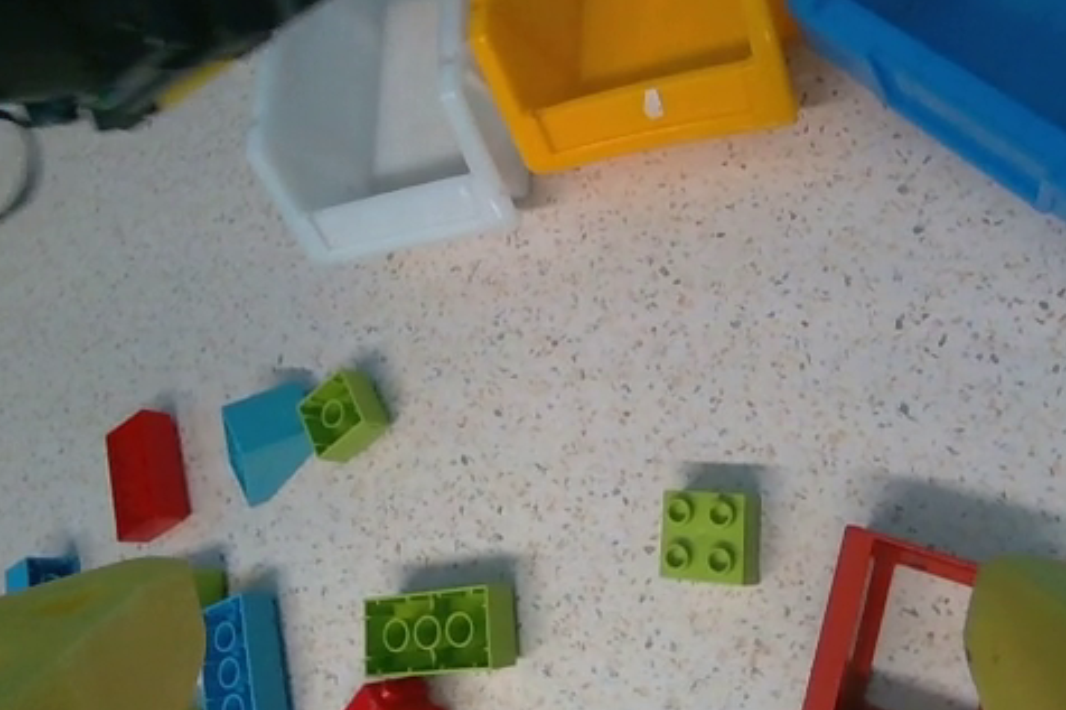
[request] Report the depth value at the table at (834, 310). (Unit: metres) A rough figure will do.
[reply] 0.33
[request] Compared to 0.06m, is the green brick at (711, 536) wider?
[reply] no
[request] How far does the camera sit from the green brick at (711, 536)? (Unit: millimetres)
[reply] 313
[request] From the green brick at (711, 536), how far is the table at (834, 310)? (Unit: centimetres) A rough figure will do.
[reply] 10
